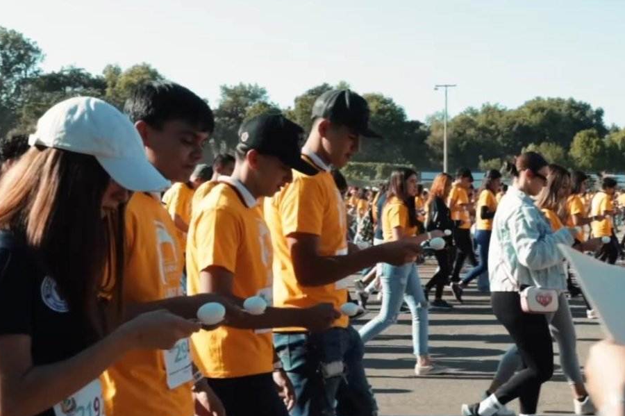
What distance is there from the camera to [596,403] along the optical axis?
1351 mm

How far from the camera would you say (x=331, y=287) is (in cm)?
435

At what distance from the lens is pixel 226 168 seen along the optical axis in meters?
8.31

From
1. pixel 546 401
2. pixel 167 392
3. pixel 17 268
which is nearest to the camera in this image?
pixel 17 268

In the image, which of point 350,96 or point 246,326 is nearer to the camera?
point 246,326

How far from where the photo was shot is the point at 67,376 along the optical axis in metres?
2.10

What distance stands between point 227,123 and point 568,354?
7275 cm

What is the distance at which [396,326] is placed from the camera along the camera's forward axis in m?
12.1

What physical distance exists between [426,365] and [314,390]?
4.58 meters

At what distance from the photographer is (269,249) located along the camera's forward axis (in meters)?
3.80

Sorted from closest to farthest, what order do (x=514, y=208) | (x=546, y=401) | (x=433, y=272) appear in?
(x=514, y=208), (x=546, y=401), (x=433, y=272)

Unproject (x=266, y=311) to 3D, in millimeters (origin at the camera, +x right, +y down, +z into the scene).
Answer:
(-159, 356, 3316)

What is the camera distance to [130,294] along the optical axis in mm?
2989

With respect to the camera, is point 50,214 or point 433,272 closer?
point 50,214

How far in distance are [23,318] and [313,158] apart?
2452mm

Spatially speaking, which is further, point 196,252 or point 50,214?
point 196,252

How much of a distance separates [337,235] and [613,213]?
1208cm

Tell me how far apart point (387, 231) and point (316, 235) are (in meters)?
5.78

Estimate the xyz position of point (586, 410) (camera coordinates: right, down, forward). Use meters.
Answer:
(1.98, 1.46, 6.89)

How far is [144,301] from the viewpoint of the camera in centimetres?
301

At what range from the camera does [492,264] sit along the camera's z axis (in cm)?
610

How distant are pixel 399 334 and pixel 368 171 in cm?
4631

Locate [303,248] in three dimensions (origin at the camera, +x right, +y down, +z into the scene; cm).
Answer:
(-4, 17, 414)
